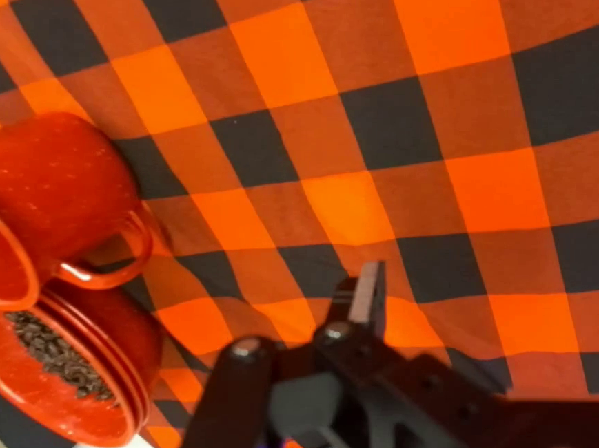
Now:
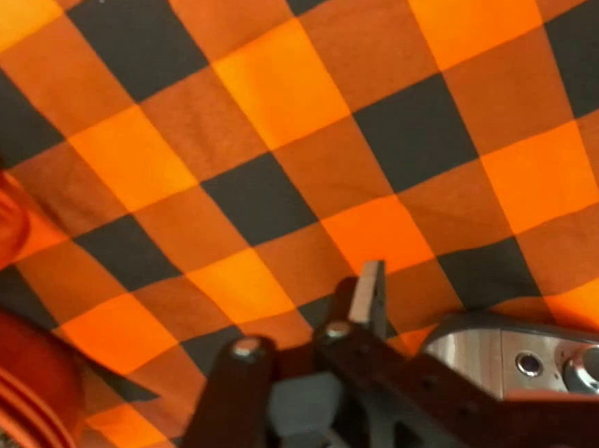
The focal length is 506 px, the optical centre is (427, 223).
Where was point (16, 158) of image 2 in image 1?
[153, 195]
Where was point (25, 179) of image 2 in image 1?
[156, 210]
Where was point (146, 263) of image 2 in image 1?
[226, 285]
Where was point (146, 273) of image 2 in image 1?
[224, 288]
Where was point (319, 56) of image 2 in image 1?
[378, 194]
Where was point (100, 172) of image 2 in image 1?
[207, 220]
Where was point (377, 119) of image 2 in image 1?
[413, 244]
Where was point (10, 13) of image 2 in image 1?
[172, 111]
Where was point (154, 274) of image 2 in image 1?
[229, 294]
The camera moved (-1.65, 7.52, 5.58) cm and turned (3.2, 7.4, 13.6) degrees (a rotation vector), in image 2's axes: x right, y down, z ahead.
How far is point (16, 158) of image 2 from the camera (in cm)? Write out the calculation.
In image 1: (153, 195)
Lens distortion: small
With the camera's turn undone = (153, 195) rotated by (-3.2, -7.4, -13.6) degrees = (66, 301)
Shift in y = 301 - 158 = 143 px
Pixels from centre = 301 - 223 = 78 px
Depth = (focal length * move down - pixels from centre * move ahead) / shift = (506 * 7.52 - 78 * 5.58) / 143 = (3805.12 - 435.24) / 143 = 3369.88 / 143 = 23.6 cm
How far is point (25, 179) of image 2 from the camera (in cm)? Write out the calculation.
In image 1: (156, 210)
Lens distortion: small
With the camera's turn undone = (156, 210) rotated by (-3.2, -7.4, -13.6) degrees = (73, 316)
Shift in y = 316 - 179 = 137 px
Pixels from centre = 316 - 223 = 93 px
Depth = (focal length * move down - pixels from centre * move ahead) / shift = (506 * 7.52 - 93 * 5.58) / 137 = (3805.12 - 518.94) / 137 = 3286.18 / 137 = 24.0 cm
